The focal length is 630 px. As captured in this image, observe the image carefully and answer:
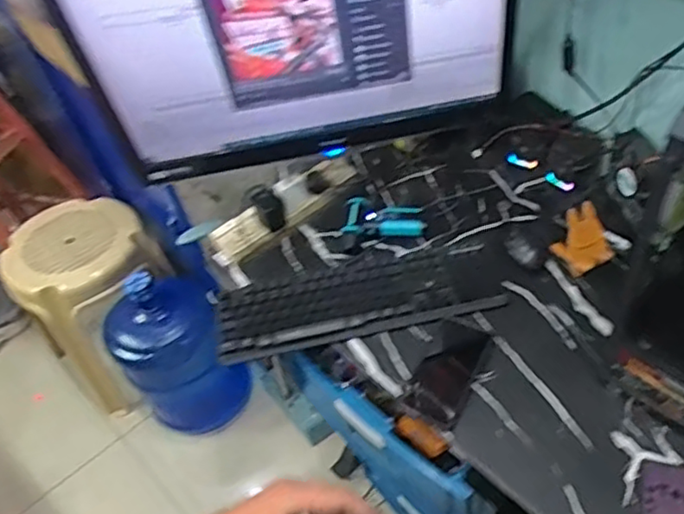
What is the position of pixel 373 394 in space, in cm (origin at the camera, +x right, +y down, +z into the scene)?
(5.9, 24.3, 112.4)

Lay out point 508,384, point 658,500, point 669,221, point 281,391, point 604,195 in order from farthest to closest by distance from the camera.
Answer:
point 281,391
point 604,195
point 508,384
point 658,500
point 669,221

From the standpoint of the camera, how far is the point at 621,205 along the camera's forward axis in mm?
1027

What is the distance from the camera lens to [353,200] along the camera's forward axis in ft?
3.615

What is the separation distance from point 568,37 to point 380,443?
65.9 cm

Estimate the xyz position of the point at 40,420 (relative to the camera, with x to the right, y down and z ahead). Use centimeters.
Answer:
(-82.7, 46.1, 195.0)

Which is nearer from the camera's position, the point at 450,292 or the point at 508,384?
the point at 508,384

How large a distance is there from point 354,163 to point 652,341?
0.613 metres

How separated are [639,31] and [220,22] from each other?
603 millimetres

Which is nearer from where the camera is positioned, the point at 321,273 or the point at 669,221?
the point at 669,221

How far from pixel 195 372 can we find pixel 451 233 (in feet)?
2.717

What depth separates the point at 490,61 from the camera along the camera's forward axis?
2.990 feet

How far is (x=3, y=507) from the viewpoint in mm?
1780

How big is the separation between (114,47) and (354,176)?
1.467ft

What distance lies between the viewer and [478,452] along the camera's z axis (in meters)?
0.799

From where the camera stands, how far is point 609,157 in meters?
1.010

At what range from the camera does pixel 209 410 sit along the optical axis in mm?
1736

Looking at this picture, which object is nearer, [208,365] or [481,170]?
[481,170]

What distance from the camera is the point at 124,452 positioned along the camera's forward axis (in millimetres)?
1836

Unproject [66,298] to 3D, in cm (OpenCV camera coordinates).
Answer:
(-62.7, 9.8, 161.7)

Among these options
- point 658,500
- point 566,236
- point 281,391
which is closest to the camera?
point 658,500

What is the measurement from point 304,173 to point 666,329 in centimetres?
65.1

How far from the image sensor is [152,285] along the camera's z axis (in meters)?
1.552
